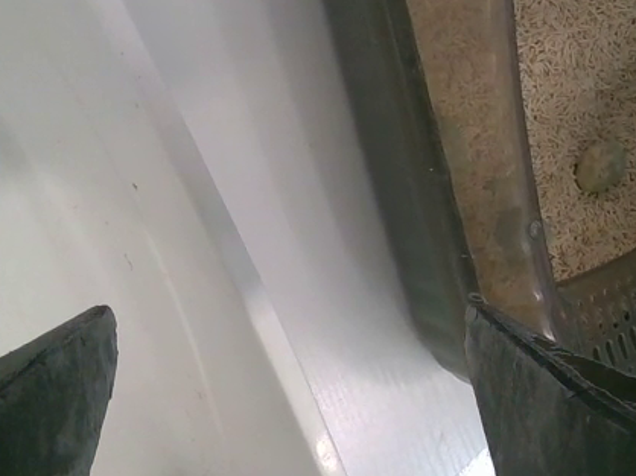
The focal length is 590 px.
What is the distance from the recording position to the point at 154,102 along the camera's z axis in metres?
0.150

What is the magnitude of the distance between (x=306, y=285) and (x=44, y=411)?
0.552 feet

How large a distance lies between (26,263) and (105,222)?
0.031 m

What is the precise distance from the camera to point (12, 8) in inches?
6.67

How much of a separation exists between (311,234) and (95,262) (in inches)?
3.82

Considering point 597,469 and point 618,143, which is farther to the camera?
point 618,143

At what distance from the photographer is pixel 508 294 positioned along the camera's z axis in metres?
0.231

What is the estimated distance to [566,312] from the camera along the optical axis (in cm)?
24.5

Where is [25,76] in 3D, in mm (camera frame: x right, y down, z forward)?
(-96, -53, 190)

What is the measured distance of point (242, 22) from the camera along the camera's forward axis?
0.825 ft

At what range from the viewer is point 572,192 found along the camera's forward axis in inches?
14.08

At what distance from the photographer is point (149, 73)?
14.9 cm

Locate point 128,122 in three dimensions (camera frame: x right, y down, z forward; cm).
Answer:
(-5.1, -3.1, 15.8)

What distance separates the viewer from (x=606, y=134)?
37.8 cm

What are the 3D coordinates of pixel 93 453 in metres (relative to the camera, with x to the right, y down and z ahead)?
(-0.051, 0.049, 0.131)

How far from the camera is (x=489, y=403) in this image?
0.132m

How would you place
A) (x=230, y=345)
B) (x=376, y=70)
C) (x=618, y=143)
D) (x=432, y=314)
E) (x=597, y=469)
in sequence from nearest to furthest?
(x=597, y=469) < (x=230, y=345) < (x=376, y=70) < (x=432, y=314) < (x=618, y=143)

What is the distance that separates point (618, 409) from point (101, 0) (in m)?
0.138

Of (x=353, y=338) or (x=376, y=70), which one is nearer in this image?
(x=376, y=70)

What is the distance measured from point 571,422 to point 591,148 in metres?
0.305

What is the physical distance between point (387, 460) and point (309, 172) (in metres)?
0.146

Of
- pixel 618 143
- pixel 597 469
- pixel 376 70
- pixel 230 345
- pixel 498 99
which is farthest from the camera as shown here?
pixel 618 143

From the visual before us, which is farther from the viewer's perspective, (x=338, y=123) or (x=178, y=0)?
(x=338, y=123)
